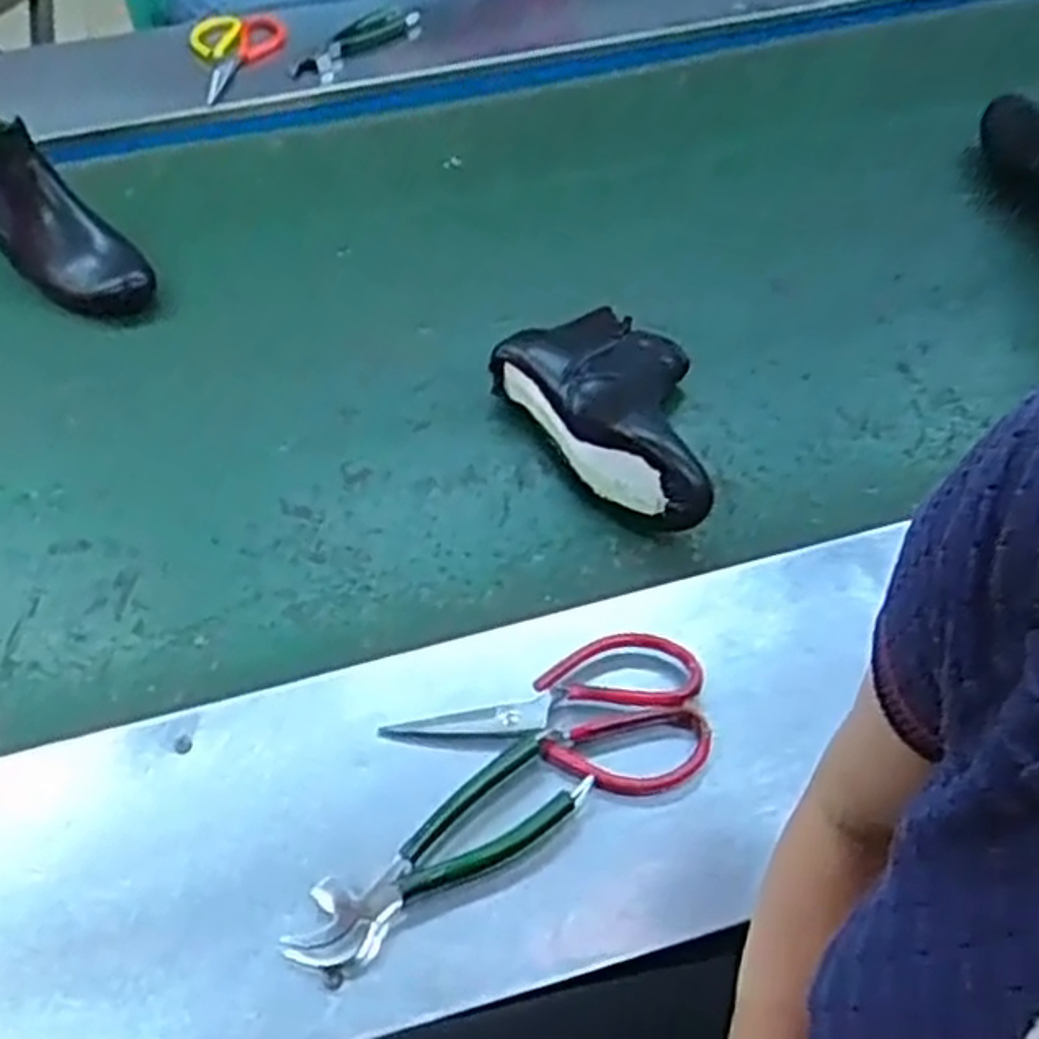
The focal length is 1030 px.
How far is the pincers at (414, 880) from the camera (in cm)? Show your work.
Edges: (315, 969), (587, 771)
Real size parallel to the image plane ≈ 19.7 cm
Size in the image = √((587 − 315)² + (969 − 771)²) = 336 px
Distance = focal length × real size ÷ size in the image = 1030 × 19.7 ÷ 336 = 60.4 cm
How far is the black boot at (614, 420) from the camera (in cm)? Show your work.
Edges: (516, 332), (702, 521)
Real size parallel to the image plane ≈ 21.3 cm
Size in the image = √((702 − 516)² + (521 − 332)²) = 265 px
Distance = focal length × real size ÷ size in the image = 1030 × 21.3 ÷ 265 = 82.8 cm
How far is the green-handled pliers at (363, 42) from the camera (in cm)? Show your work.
Edges: (292, 78), (418, 11)
Real size parallel to the image plane ≈ 17.2 cm
Size in the image = √((418 − 292)² + (78 − 11)²) = 143 px
Distance = focal length × real size ÷ size in the image = 1030 × 17.2 ÷ 143 = 123.9 cm
